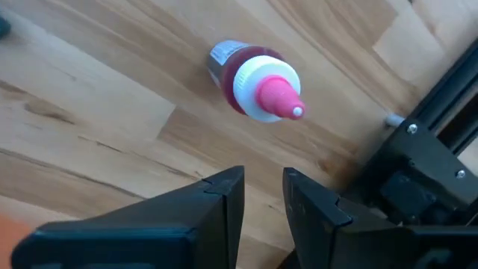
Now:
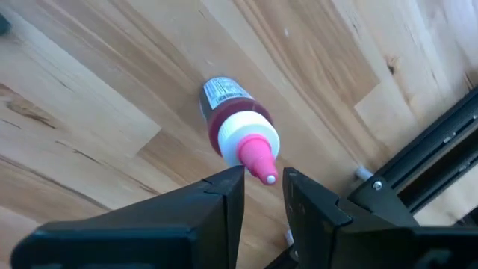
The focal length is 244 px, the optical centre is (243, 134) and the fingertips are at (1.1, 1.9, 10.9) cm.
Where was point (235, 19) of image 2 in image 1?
out of view
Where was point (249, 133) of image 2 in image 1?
[265, 76]
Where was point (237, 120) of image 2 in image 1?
[249, 65]
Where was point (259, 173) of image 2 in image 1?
[284, 108]
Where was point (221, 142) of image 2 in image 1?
[237, 93]
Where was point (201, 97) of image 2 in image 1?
[209, 64]
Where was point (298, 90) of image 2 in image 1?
[308, 40]
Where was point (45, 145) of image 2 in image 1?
[68, 142]
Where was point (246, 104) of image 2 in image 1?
[256, 50]
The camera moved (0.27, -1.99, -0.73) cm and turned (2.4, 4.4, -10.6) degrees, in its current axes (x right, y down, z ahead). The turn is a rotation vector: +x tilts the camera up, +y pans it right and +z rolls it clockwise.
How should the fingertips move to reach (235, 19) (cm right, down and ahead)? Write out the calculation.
Same point in image 1: out of view, so can't triangulate
Depth by eye ≈ 17.3 cm
Right of the camera = (x − centre x) × depth ÷ focal length = (235 − 243) × 17.3 ÷ 244 = -0.6 cm
Down from the camera = (y − centre y) × depth ÷ focal length = (19 − 134) × 17.3 ÷ 244 = -8.2 cm
Offset = (right, down, depth) − fingertips = (-0.6, -8.2, 17.3) − (1.1, 1.9, 10.9) = (-1.7, -10.1, 6.4) cm
Would the fingertips close on that exact spot? no
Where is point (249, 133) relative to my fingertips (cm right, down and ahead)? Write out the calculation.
Same point in image 1: (265, 76)
Lens distortion: small
With the camera's turn undone = (265, 76) rotated by (-2.4, -4.4, 10.6) degrees = (255, 90)
Shift in y = 90 − 133 = -43 px
Pixels from centre = 90 − 134 = -44 px
Depth = (focal length × move down − pixels from centre × move ahead) ÷ shift = (244 × (-1.99) − (-44) × (-0.73)) ÷ (-43) = (-485.56 − 32.12) ÷ (-43) = -517.68 ÷ (-43) = 12.0 cm
Right of the camera = (x − centre x) × depth ÷ focal length = (249 − 243) × 12.0 ÷ 244 = 0.3 cm
Down from the camera = (y − centre y) × depth ÷ focal length = (133 − 134) × 12.0 ÷ 244 = 0.0 cm
Offset = (right, down, depth) − fingertips = (0.3, 0.0, 12.0) − (1.1, 1.9, 10.9) = (-0.8, -1.9, 1.1) cm
Would the fingertips close on that exact spot? no
